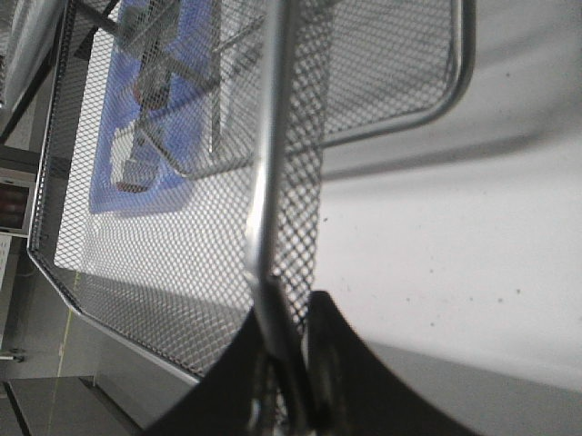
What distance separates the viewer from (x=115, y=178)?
0.319m

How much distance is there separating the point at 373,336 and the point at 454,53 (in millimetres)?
133

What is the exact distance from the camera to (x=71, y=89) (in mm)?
331

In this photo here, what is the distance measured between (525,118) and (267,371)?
146 mm

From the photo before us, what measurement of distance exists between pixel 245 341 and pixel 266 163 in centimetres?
3.6

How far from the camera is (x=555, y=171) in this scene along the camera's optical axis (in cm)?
16.1

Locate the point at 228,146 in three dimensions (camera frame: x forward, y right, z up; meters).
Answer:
(0.267, -0.035, 0.036)

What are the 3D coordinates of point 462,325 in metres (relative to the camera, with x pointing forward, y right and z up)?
(0.181, 0.070, -0.047)

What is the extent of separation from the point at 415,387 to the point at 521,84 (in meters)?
0.131

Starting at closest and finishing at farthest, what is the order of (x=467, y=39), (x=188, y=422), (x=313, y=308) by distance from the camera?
(x=188, y=422) < (x=313, y=308) < (x=467, y=39)

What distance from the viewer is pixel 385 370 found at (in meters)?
0.077

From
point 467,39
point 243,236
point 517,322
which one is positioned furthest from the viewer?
point 243,236

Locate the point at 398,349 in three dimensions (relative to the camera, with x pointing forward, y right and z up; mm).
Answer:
(203, 50, -64)

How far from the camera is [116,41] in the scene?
1.052 feet

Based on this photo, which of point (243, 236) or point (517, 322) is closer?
point (517, 322)

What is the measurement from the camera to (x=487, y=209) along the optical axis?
17.8 centimetres

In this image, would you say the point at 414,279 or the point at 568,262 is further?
the point at 414,279

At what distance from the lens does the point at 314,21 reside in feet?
0.318

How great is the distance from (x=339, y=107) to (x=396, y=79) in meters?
0.039

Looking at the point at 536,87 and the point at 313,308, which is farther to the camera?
the point at 536,87

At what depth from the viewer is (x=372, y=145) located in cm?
23.0

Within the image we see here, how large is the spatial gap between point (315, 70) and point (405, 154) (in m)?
0.125

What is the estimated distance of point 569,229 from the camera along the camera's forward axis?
6.08 inches
